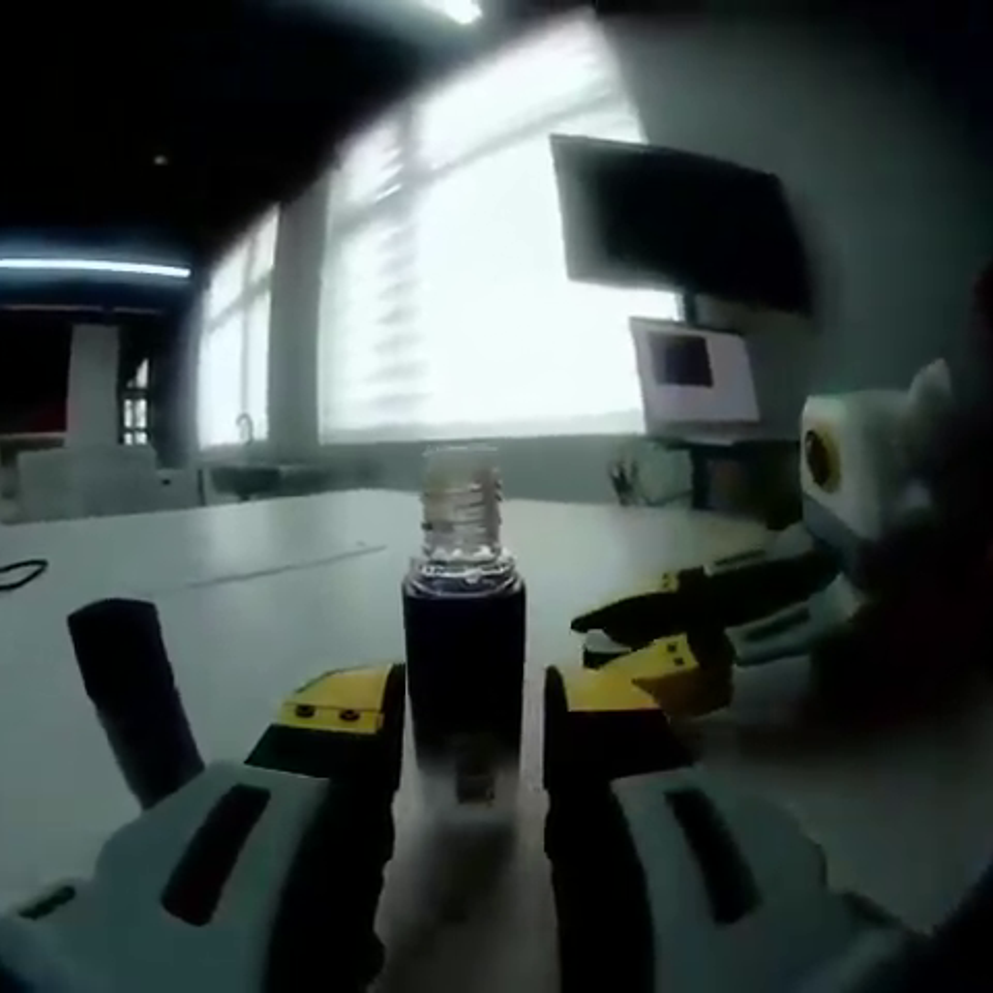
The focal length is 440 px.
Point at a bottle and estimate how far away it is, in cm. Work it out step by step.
Location: (464, 590)
Opposite edges: (404, 624), (524, 624)
Apparent size = 524 − 404 = 120 px
Actual size ≈ 2.6 cm
Depth = focal length × actual size ÷ apparent size = 440 × 2.6 ÷ 120 = 9.5 cm
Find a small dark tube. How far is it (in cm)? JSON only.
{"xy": [123, 663], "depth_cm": 8.6}
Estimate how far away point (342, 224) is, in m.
1.993
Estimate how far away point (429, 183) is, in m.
1.565
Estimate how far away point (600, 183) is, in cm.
72.1
